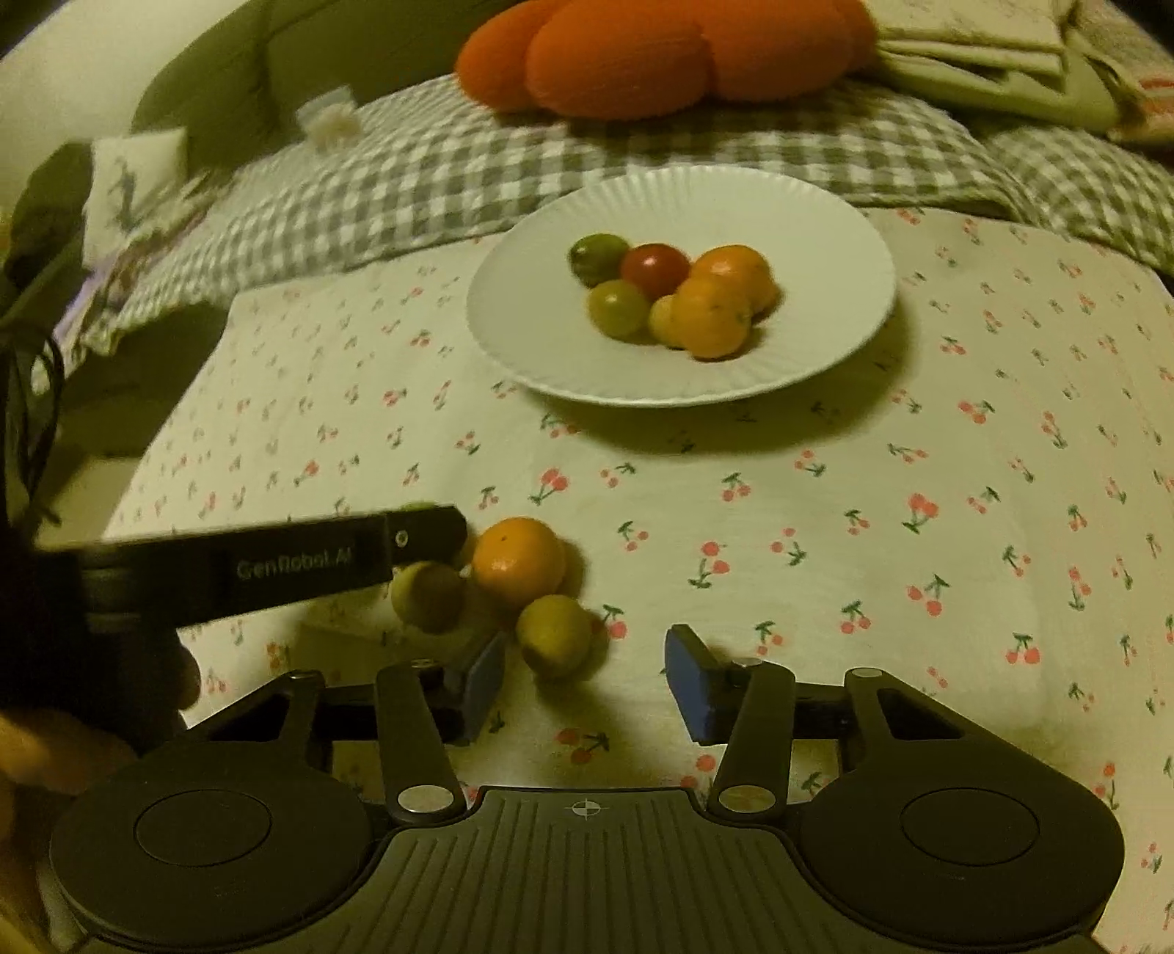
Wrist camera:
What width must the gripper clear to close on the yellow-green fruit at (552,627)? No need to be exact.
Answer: I'd say 24 mm.
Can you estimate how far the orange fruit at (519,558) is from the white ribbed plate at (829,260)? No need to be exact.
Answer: The distance is about 207 mm.
